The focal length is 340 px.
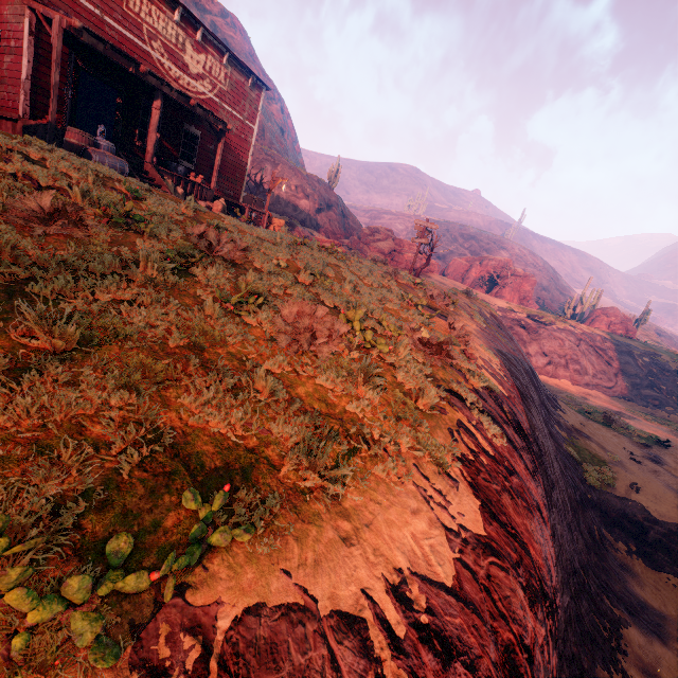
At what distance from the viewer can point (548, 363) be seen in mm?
30641

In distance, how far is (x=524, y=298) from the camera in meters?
43.2

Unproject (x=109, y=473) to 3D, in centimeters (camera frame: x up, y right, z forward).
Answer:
(-103, -176, 260)

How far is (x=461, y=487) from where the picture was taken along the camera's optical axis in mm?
4516

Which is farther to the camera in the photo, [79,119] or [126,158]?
[79,119]

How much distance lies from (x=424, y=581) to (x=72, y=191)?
8448 mm

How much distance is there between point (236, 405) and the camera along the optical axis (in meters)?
3.58

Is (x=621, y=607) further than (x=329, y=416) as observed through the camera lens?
Yes

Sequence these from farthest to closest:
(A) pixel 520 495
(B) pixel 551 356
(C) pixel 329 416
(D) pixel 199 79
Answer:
(B) pixel 551 356
(D) pixel 199 79
(A) pixel 520 495
(C) pixel 329 416

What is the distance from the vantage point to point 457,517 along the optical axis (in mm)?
4035

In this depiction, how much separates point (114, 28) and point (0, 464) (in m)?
16.0

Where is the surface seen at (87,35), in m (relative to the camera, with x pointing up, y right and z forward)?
(8.60, -7.13, 9.61)

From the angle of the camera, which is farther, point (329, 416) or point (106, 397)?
point (329, 416)

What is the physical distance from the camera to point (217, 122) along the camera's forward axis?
558 inches

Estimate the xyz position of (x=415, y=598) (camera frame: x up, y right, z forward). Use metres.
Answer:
(-2.21, 0.65, 2.89)

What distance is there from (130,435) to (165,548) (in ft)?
3.26

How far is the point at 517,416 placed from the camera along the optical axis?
27.6 feet

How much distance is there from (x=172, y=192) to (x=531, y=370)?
62.1 ft

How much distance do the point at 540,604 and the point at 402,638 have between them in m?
2.78

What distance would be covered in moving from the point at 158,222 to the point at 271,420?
19.2 ft

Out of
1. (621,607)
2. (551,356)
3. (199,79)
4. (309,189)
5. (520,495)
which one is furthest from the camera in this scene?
(309,189)

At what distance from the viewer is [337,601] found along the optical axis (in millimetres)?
2592

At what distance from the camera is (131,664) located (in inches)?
72.4
